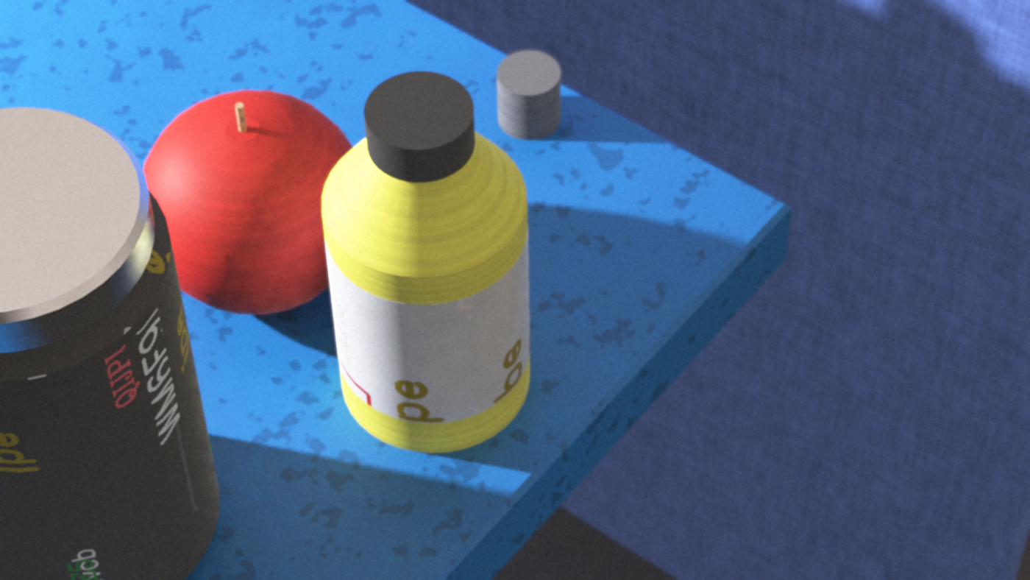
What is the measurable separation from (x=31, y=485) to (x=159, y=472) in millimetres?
37

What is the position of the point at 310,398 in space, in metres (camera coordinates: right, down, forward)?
(-0.063, 0.034, 0.715)

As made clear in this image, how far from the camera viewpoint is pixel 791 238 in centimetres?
126.5

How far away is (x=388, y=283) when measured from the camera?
64.2cm

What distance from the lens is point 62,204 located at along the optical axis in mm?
579

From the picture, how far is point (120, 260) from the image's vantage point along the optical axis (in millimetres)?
568

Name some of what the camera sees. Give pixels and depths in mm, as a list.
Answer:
- cylinder (529, 95): 768 mm

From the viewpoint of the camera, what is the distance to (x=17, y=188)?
1.912ft

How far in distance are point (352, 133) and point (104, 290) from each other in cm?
23.2

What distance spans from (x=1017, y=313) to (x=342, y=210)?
62.1 centimetres

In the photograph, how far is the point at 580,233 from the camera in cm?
75.7

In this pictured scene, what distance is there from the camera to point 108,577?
640 millimetres

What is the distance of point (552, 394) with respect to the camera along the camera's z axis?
714mm

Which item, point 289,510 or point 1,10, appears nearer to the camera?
point 289,510

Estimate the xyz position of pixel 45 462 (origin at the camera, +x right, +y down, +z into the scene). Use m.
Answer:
(-0.121, 0.044, 0.595)

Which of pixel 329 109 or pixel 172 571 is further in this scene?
pixel 329 109

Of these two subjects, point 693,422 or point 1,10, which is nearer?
point 1,10

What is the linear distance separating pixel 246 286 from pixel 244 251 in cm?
1.3
